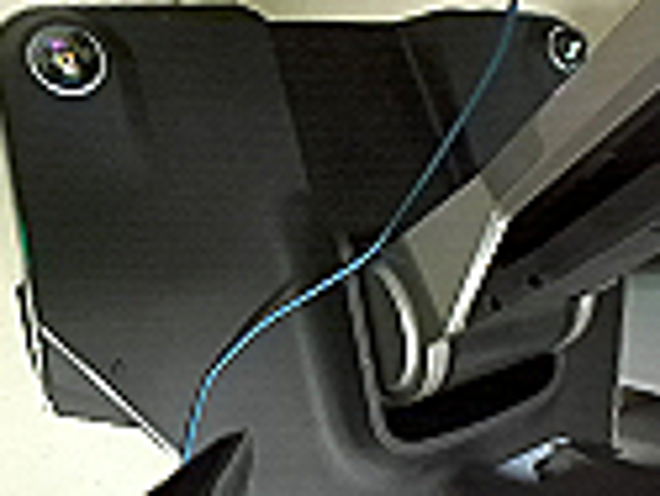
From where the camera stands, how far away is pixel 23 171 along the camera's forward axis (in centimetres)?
34.8

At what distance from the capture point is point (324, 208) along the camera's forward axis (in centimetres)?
45.0

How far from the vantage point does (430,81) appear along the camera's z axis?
53.5 centimetres

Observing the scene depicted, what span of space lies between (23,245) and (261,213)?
17.7 centimetres

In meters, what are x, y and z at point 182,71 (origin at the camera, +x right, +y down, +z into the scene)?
(-0.125, -0.150, 0.403)

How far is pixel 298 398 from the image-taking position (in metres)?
0.380

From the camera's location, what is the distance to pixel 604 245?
0.766 ft

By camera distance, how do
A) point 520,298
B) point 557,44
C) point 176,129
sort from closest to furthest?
point 520,298, point 176,129, point 557,44

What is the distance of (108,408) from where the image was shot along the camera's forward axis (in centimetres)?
35.9

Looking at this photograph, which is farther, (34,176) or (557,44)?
(557,44)

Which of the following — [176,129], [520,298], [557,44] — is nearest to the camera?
[520,298]

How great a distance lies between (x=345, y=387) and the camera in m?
0.386

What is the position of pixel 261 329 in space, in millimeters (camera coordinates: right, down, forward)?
(-54, 65, 376)

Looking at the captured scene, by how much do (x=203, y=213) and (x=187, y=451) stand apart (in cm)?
18.0

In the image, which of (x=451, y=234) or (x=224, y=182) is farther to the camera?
(x=224, y=182)

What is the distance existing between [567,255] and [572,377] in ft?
1.027

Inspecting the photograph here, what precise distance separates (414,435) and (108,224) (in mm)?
297

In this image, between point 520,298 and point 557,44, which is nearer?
point 520,298

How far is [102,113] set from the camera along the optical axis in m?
0.374

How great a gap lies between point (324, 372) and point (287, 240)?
11.2 centimetres

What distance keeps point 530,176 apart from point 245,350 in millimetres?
238

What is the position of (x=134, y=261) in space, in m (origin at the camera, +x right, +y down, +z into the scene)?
(-0.150, 0.010, 0.364)

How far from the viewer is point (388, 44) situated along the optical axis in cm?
54.5
